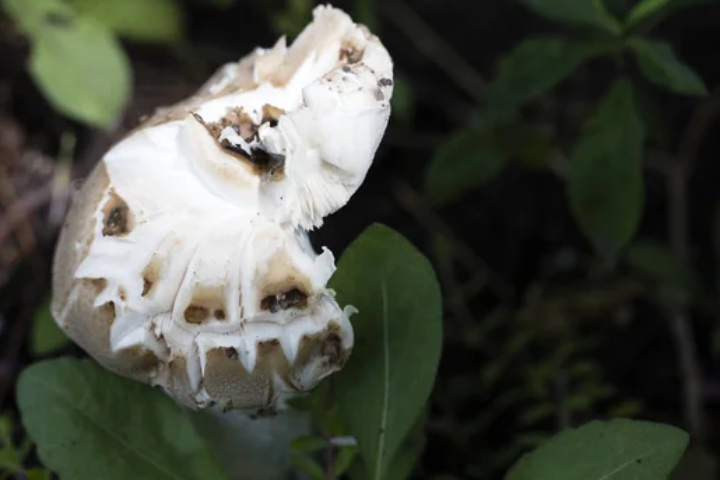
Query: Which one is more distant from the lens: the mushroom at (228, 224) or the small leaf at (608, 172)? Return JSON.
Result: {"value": "small leaf"}
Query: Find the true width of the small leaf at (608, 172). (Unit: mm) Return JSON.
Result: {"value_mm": 19}
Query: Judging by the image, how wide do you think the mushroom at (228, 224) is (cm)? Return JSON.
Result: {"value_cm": 6.6}
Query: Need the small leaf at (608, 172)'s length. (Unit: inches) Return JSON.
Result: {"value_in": 1.9}
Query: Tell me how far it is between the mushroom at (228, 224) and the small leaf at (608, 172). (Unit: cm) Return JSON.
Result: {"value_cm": 11.6}
